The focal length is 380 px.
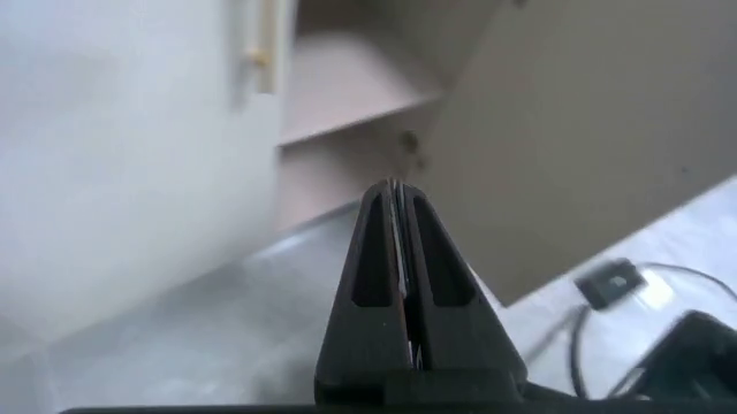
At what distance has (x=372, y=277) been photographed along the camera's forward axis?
0.263ft

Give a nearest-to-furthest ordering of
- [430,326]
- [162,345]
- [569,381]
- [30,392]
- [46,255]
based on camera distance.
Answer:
[430,326] → [46,255] → [30,392] → [162,345] → [569,381]

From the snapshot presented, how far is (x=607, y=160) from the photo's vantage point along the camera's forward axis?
552 mm

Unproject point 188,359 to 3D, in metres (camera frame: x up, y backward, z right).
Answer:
(-0.298, -0.731, -0.359)

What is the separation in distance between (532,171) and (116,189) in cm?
62.1

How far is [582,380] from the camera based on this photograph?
0.938 metres

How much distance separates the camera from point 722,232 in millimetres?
1373

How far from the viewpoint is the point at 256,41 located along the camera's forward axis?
1.219 feet

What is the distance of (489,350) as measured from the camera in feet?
0.215

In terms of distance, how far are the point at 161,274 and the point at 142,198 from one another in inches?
8.65

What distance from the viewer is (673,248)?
4.113 ft

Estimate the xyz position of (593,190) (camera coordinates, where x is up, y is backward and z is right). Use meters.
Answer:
(0.030, -0.585, 0.355)

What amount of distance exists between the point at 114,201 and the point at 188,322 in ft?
1.370

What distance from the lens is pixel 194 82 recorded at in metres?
0.364

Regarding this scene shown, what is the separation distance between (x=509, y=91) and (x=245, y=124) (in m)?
0.433

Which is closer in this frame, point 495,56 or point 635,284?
point 495,56

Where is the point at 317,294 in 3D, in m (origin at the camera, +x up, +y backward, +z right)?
(-0.200, -0.871, -0.121)

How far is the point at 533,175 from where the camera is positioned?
0.655m

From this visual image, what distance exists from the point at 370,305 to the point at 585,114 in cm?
59.6

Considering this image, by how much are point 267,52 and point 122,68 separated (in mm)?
129

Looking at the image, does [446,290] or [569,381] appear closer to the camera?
[446,290]

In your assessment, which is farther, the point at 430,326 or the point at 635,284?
the point at 635,284

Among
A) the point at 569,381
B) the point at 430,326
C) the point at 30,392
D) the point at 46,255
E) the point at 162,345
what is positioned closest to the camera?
the point at 430,326
